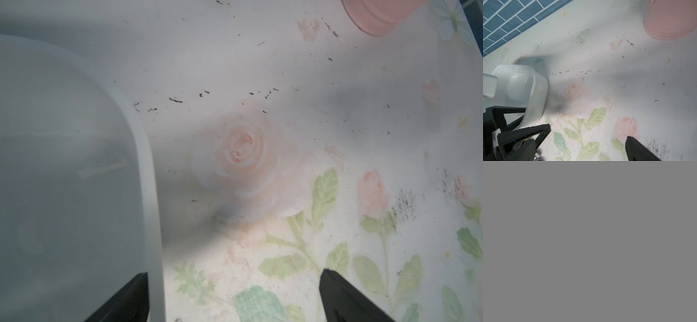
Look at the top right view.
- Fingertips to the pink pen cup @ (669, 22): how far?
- 24.0 centimetres
